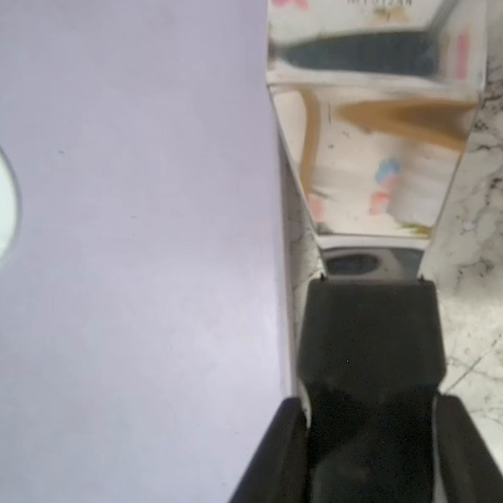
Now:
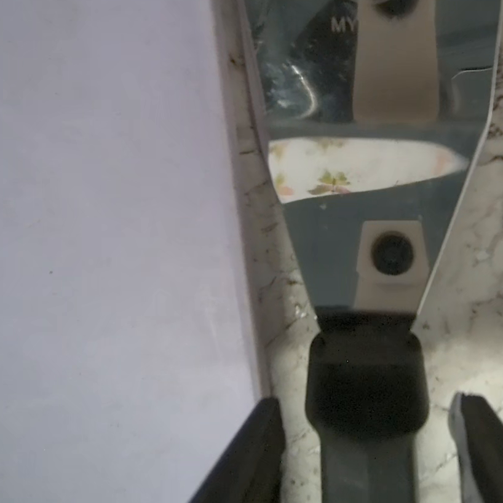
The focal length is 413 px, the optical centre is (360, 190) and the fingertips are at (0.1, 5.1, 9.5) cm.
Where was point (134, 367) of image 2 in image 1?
[190, 298]
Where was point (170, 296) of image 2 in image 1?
[222, 242]
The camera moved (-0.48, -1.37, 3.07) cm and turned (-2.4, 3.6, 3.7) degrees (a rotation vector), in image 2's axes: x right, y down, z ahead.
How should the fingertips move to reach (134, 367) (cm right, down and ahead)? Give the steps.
In image 1: (190, 298)
Lens distortion: small
Without the rotation = (190, 298) rotated by (2.4, -3.6, -3.7) degrees = (168, 294)
Shift in y = 294 − 367 = -73 px
Pixels from centre = 294 − 190 = 104 px
Depth = (focal length × move down − pixels from centre × move ahead) ÷ shift = (413 × (-1.37) − 104 × 3.07) ÷ (-73) = (-565.81 − 319.28) ÷ (-73) = -885.09 ÷ (-73) = 12.1 cm
Right of the camera ≈ -6.6 cm
Down from the camera ≈ 4.8 cm
Offset = (right, down, depth) − fingertips = (-6.6, 4.8, 12.1) − (0.1, 5.1, 9.5) = (-6.7, -0.3, 2.6) cm
Is that point where the fingertips would close? no
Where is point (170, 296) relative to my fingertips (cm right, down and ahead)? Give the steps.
In image 1: (222, 242)
Lens distortion: small
Without the rotation = (222, 242) rotated by (2.4, -3.6, -3.7) degrees = (196, 235)
Shift in y = 235 − 296 = -61 px
Pixels from centre = 235 − 190 = 45 px
Depth = (focal length × move down − pixels from centre × move ahead) ÷ shift = (413 × (-1.37) − 45 × 3.07) ÷ (-61) = (-565.81 − 138.15) ÷ (-61) = -703.96 ÷ (-61) = 11.5 cm
Right of the camera ≈ -5.3 cm
Down from the camera ≈ 2.8 cm
Offset = (right, down, depth) − fingertips = (-5.3, 2.8, 11.5) − (0.1, 5.1, 9.5) = (-5.4, -2.3, 2.0) cm
Is that point where the fingertips would close? no
